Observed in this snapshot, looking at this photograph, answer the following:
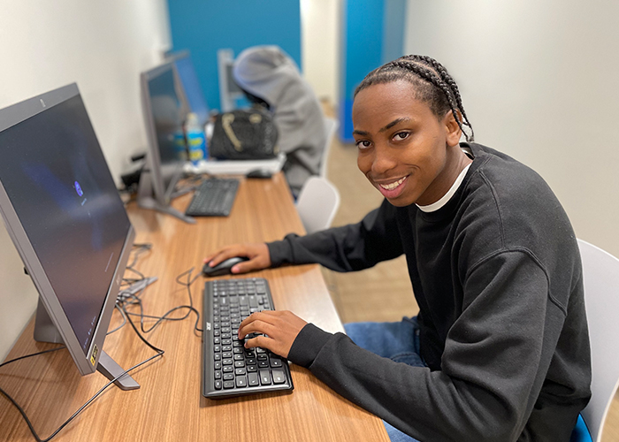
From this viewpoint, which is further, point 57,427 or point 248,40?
point 248,40

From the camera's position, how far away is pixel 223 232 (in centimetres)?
142

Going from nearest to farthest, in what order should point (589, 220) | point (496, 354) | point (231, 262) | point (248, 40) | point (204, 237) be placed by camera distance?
point (496, 354) < point (231, 262) < point (204, 237) < point (589, 220) < point (248, 40)

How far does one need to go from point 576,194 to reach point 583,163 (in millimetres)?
125

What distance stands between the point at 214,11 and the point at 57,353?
3.39 m

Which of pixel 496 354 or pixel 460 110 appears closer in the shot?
pixel 496 354

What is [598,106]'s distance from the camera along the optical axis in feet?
5.23

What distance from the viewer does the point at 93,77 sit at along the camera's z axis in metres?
1.60

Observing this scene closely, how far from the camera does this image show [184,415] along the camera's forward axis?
0.70 metres

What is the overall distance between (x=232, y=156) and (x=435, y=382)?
159 cm

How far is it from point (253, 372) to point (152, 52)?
2.67 metres

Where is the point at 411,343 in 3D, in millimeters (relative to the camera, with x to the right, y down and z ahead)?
(269, 323, 1140)

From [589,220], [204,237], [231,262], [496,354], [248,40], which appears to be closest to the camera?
[496,354]

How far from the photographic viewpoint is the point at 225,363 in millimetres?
783

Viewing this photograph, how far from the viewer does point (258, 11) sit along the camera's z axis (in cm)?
366

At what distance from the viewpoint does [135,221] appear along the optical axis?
59.2 inches

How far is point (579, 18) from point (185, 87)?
2012 mm

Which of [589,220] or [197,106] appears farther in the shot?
[197,106]

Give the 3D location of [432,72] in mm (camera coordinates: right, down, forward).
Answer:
(220, -264, 771)

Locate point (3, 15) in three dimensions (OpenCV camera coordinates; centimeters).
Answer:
(-70, -47, 99)

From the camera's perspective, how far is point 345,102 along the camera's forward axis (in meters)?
5.44

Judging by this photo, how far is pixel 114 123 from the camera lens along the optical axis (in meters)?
1.82

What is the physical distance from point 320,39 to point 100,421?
28.3ft
